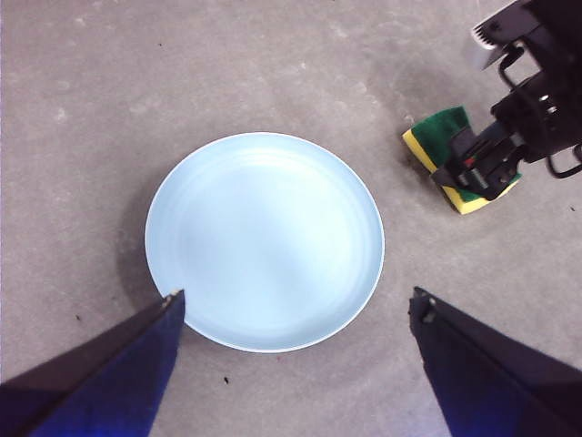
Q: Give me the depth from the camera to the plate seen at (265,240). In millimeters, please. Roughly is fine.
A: 370
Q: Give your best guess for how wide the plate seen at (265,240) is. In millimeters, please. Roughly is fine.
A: 201
